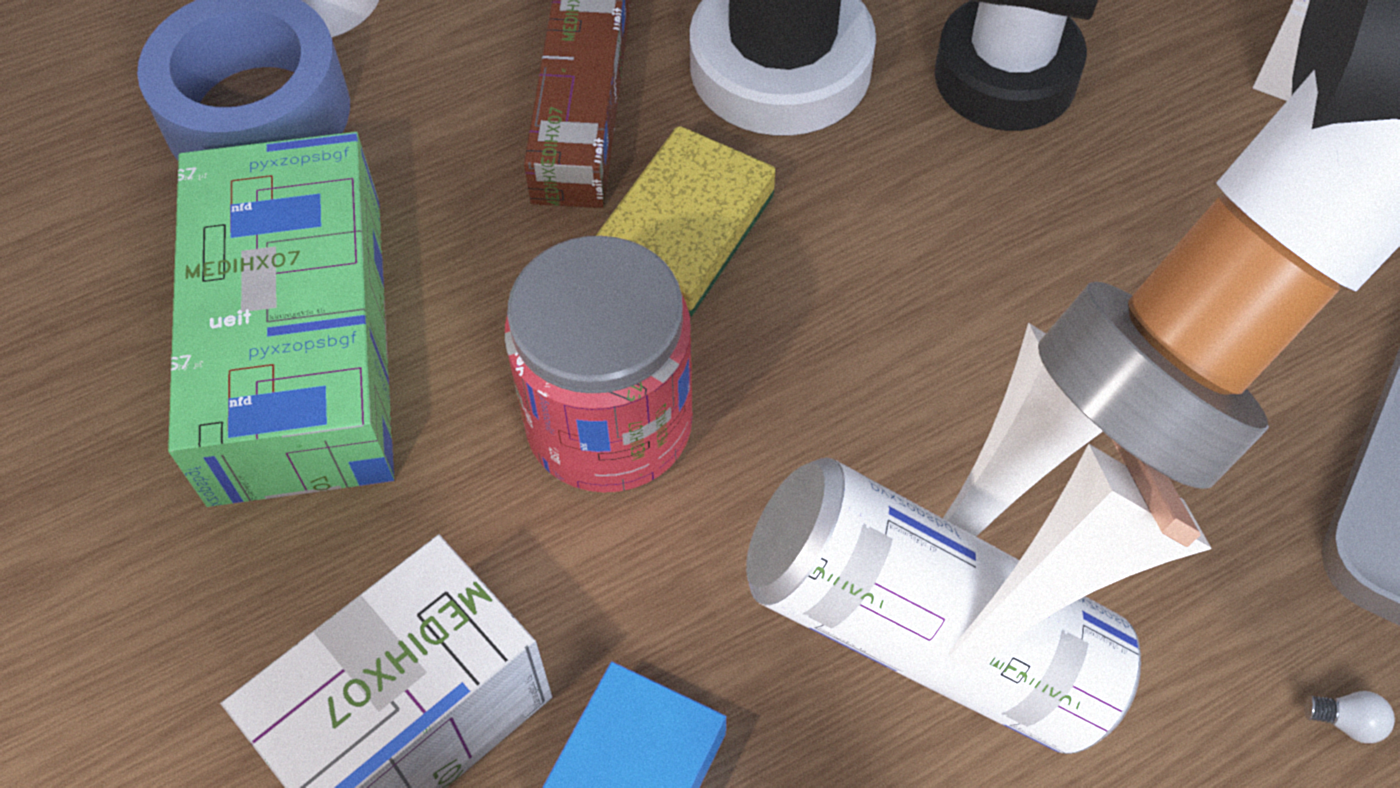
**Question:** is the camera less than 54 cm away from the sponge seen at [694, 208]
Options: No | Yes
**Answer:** No

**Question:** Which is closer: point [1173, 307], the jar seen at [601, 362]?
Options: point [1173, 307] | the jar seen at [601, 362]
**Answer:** point [1173, 307]

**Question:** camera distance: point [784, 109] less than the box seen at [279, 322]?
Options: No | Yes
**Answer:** No

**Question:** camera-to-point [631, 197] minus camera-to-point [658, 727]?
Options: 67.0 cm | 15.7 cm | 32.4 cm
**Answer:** 15.7 cm

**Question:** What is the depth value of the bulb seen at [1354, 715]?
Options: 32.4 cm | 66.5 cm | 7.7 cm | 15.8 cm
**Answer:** 66.5 cm

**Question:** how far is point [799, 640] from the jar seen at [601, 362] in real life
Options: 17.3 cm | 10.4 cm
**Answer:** 17.3 cm

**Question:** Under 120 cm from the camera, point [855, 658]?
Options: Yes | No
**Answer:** Yes

